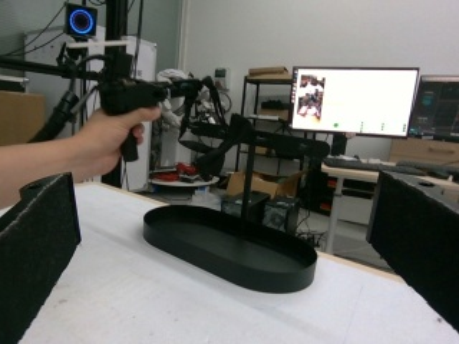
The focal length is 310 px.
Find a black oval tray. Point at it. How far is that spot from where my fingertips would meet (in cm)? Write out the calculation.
Where the fingertips would meet: pixel (213, 189), depth ≈ 11.2 cm
Black oval tray: pixel (257, 257), depth ≈ 49.3 cm
Forward = object depth - fingertip depth = 49.3 - 11.2 = 38.1 cm
Right of the fingertips ≈ 9.9 cm
Down from the fingertips ≈ 12.9 cm
Total distance = √(forward² + right² + down²) = √(38.1² + 9.9² + 12.9²) = 41.4 cm
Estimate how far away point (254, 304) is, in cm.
36.7
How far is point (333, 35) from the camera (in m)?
2.870
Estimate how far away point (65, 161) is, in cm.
36.5
